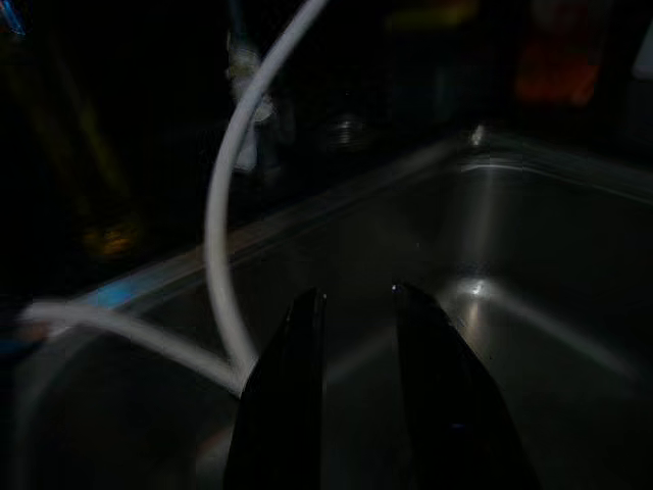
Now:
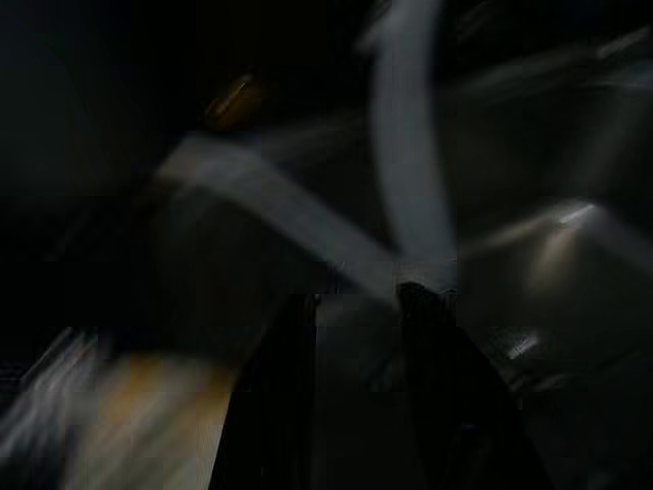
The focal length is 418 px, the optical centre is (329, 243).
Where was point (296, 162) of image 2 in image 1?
[154, 294]
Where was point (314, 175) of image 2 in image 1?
[176, 303]
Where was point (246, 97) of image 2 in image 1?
[100, 235]
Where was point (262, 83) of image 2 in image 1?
[118, 218]
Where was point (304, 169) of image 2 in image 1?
[164, 299]
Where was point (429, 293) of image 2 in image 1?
on the gripper
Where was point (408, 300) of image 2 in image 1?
on the gripper
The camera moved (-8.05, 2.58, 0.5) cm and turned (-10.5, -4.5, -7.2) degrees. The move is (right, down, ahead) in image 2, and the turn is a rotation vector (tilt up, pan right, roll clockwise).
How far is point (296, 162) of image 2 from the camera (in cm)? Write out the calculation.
In image 1: (154, 294)
Lens distortion: small
Corrected for the turn = (154, 294) rotated by (10.5, 4.5, 7.2) degrees = (191, 197)
Parallax in x = 191 - 296 = -105 px
Pixels from centre = 191 - 329 = -138 px
Depth = (focal length * move right - pixels from centre * move ahead) / parallax = (418 * (-8.05) - (-138) * 0.5) / (-105) = (-3364.9 - (-69)) / (-105) = -3295.9 / (-105) = 31.4 cm
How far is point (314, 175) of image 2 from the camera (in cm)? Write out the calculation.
In image 1: (176, 303)
Lens distortion: small
Corrected for the turn = (176, 303) rotated by (10.5, 4.5, 7.2) degrees = (212, 209)
Parallax in x = 212 - 314 = -102 px
Pixels from centre = 212 - 329 = -117 px
Depth = (focal length * move right - pixels from centre * move ahead) / parallax = (418 * (-8.05) - (-117) * 0.5) / (-102) = (-3364.9 - (-58.5)) / (-102) = -3306.4 / (-102) = 32.4 cm
